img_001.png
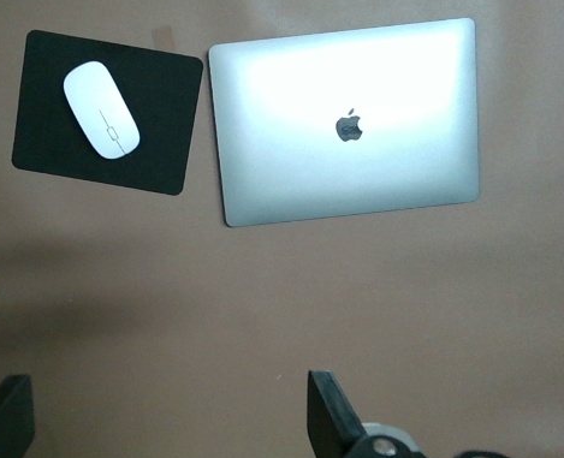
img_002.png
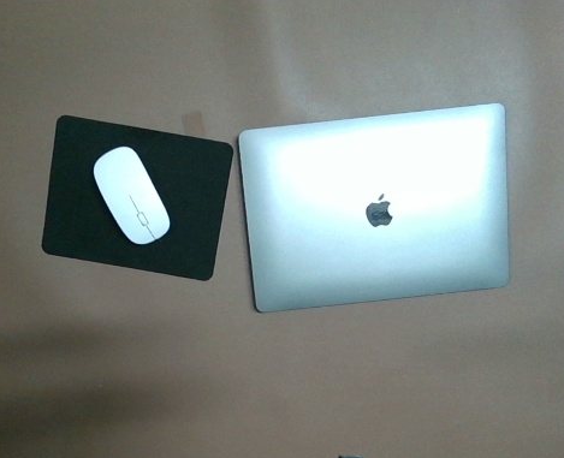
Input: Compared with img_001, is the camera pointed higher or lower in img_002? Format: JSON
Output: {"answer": "higher"}
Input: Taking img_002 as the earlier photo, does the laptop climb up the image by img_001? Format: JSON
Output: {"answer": "yes"}
